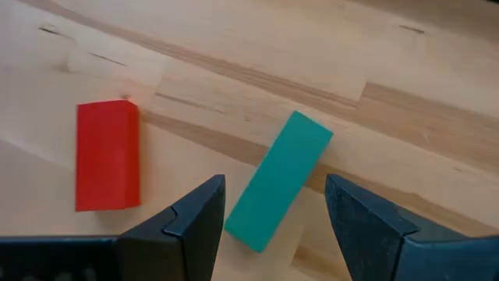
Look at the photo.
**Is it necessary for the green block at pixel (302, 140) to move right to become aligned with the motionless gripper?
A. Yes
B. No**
B

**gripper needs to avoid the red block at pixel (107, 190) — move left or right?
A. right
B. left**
A

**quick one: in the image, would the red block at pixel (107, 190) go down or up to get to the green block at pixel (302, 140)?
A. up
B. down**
A

